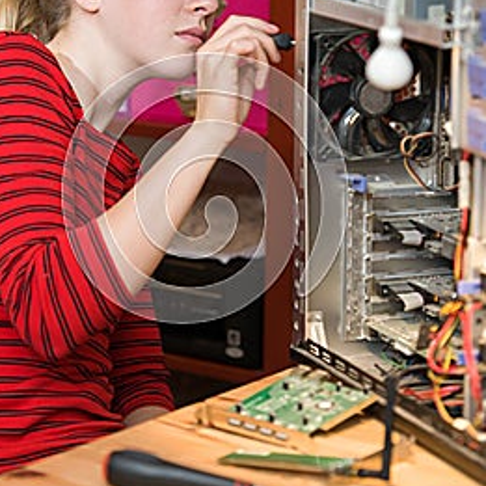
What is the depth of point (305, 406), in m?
1.23
